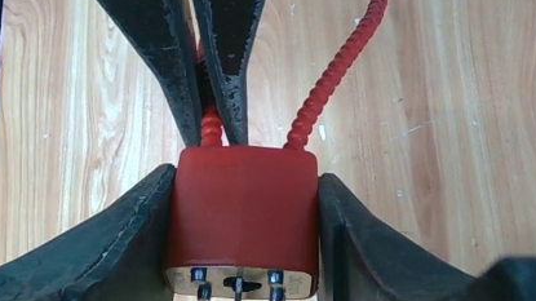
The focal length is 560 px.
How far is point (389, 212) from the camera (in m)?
0.300
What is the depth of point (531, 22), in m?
0.312
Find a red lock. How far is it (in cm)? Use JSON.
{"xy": [244, 200], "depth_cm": 11.9}
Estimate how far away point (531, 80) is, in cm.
30.4
